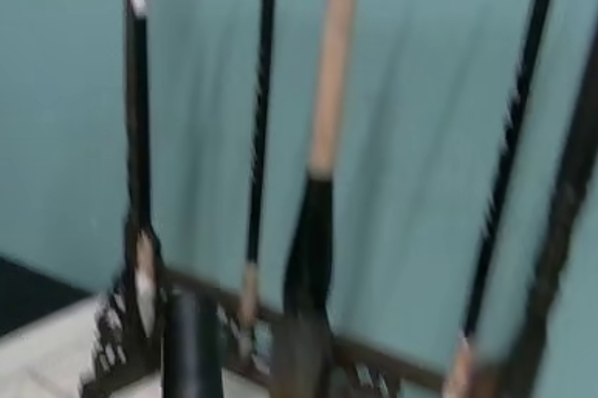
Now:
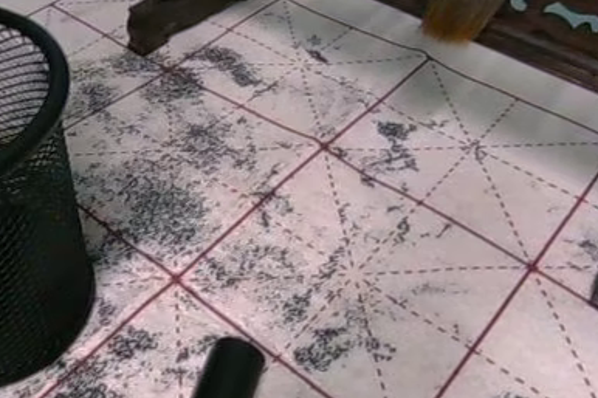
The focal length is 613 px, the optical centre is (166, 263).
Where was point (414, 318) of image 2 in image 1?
out of view
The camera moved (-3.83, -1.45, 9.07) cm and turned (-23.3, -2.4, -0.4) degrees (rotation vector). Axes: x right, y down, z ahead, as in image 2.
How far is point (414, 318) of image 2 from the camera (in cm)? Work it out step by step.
Same point in image 1: out of view, so can't triangulate
Estimated depth ≈ 22.9 cm
